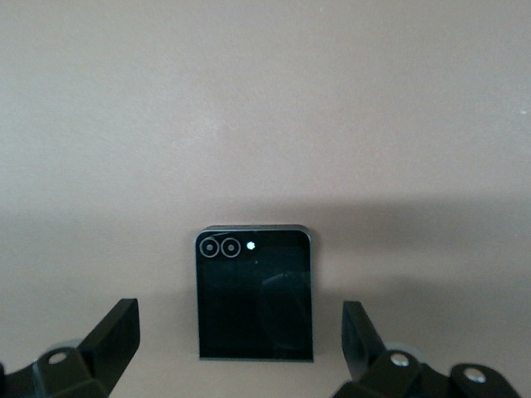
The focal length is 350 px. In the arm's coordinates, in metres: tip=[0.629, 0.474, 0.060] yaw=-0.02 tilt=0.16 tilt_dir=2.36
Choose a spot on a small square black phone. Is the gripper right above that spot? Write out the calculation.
Small square black phone: at (253, 267)
Where the gripper would land: (259, 277)
Error right in the image: about -0.004 m
Error up in the image: about 0.007 m
Image right, in the arm's axes = (cos(yaw), sin(yaw)) = (cos(-0.02), sin(-0.02)) = (1.000, -0.020)
Image up, in the arm's axes = (-sin(yaw), cos(yaw)) = (0.020, 1.000)
Move = error right * image right + error up * image up = -0.004 * (1.000, -0.020) + 0.007 * (0.020, 1.000) = (-0.004, 0.007) m
Goal = tip + move = (0.629, 0.474) + (-0.004, 0.007) = (0.625, 0.481) m
Distance to move = sqrt((-0.004)^2 + 0.007^2) = 0.008 m
Lined up (within 0.02 m)? 0.008 < 0.02, so yes
